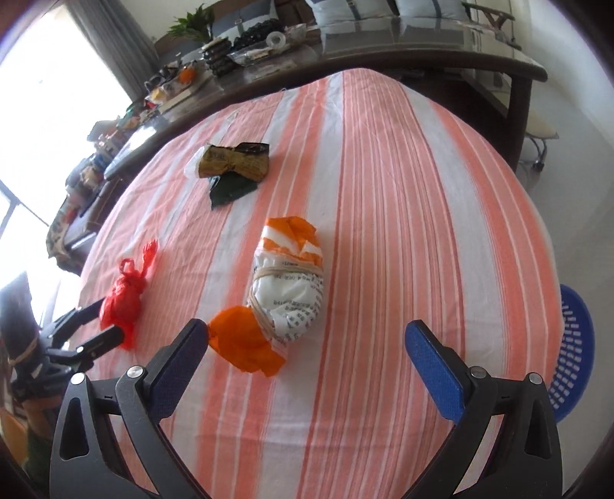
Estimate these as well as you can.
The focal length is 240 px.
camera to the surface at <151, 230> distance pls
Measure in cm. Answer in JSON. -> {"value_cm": 26.7}
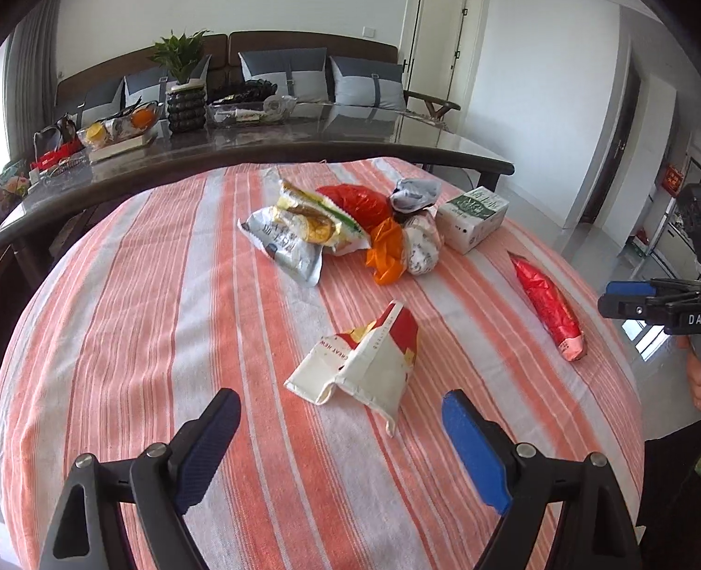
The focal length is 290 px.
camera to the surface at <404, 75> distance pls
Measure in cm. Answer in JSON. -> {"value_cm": 275.5}
